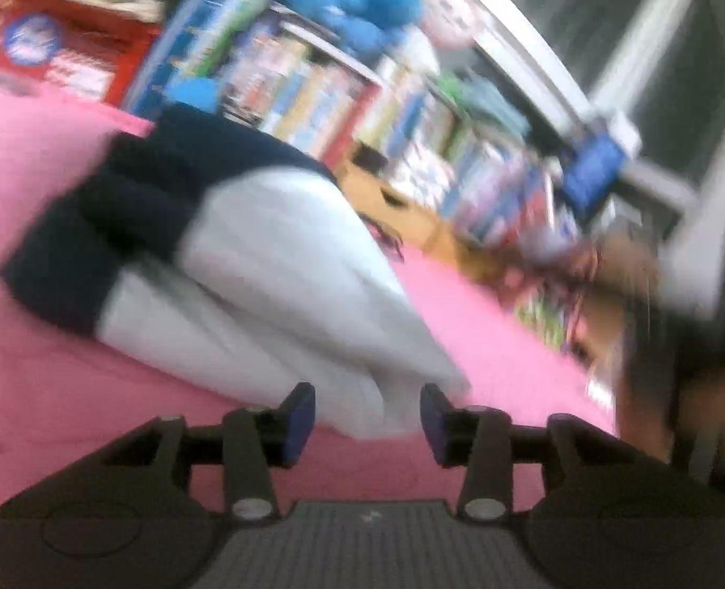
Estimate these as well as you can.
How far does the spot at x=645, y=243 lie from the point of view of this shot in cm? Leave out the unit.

77.8

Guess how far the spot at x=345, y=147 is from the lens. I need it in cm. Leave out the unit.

62.6

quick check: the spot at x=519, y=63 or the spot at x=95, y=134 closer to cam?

spot at x=95, y=134

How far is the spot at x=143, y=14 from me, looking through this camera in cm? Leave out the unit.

31.8

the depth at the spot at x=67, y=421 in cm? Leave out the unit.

11.6

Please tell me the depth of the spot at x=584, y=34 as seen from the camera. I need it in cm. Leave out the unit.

87.0

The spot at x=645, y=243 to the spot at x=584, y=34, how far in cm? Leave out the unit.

67.4

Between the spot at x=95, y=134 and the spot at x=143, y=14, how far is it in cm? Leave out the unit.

15.2

